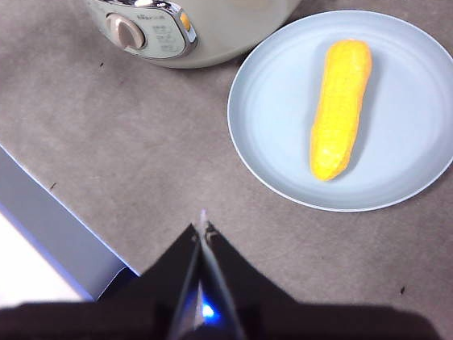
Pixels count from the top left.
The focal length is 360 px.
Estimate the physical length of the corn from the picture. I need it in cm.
12.9
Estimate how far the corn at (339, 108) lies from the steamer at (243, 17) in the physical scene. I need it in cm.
11.8
